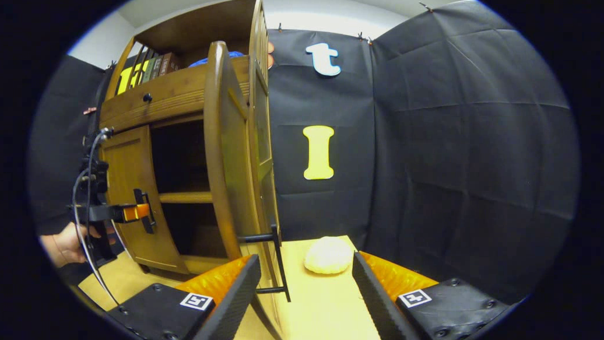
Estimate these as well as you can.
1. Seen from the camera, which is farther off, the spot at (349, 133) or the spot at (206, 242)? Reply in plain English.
The spot at (349, 133) is the farther one.
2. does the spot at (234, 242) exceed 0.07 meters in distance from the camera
Yes.
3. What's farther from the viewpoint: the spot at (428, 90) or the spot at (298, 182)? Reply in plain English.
The more distant is the spot at (298, 182).
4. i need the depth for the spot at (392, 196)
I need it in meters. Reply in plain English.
It's about 1.014 meters away.
